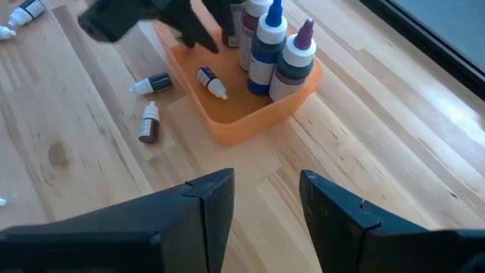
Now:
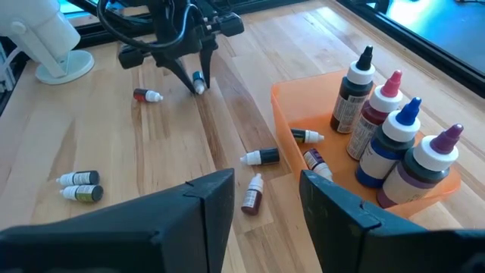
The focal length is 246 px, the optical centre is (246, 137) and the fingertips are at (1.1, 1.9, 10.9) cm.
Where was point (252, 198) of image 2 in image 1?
[147, 127]
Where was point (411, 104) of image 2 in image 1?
[274, 4]
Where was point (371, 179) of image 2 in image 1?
[260, 86]
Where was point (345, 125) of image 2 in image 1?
[234, 38]
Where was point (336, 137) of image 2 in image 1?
[228, 52]
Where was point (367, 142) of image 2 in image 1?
[250, 51]
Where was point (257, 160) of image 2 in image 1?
[148, 88]
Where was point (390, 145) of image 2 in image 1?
[267, 50]
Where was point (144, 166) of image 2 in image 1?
[15, 119]
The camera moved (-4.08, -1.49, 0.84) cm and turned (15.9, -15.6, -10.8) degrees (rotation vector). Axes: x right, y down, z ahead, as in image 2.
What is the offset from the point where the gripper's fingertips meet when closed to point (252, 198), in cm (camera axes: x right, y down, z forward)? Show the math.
Same point in image 1: (147, 127)
Lens distortion: small
Corrected for the turn = (147, 127) rotated by (-15.9, 15.6, 10.8) degrees = (215, 183)
Parallax in x = 215 - 252 = -37 px
Pixels from centre = 215 - 246 = -31 px
Depth = (focal length * move right - pixels from centre * move ahead) / parallax = (246 * (-4.08) - (-31) * 0.84) / (-37) = (-1003.68 - (-26.04)) / (-37) = -977.64 / (-37) = 26.4 cm
Right of the camera = (x - centre x) * depth / focal length = (252 - 246) * 26.4 / 246 = 0.6 cm
Down from the camera = (y - centre y) * depth / focal length = (198 - 137) * 26.4 / 246 = 6.5 cm
Offset = (right, down, depth) - fingertips = (0.6, 6.5, 26.4) - (1.1, 1.9, 10.9) = (-0.5, 4.6, 15.5) cm
Would the fingertips close on that exact spot? no
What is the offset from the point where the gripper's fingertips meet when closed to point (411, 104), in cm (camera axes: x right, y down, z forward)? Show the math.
Same point in image 1: (274, 4)
Lens distortion: small
Corrected for the turn = (274, 4) rotated by (-15.9, 15.6, 10.8) degrees = (358, 89)
Parallax in x = 358 - 411 = -53 px
Pixels from centre = 358 - 246 = 112 px
Depth = (focal length * move right - pixels from centre * move ahead) / parallax = (246 * (-4.08) - 112 * 0.84) / (-53) = (-1003.68 - 94.08) / (-53) = -1097.76 / (-53) = 20.7 cm
Right of the camera = (x - centre x) * depth / focal length = (411 - 246) * 20.7 / 246 = 13.9 cm
Down from the camera = (y - centre y) * depth / focal length = (104 - 137) * 20.7 / 246 = -2.8 cm
Offset = (right, down, depth) - fingertips = (13.9, -2.8, 20.7) - (1.1, 1.9, 10.9) = (12.8, -4.7, 9.8) cm
Would the fingertips close on that exact spot? no
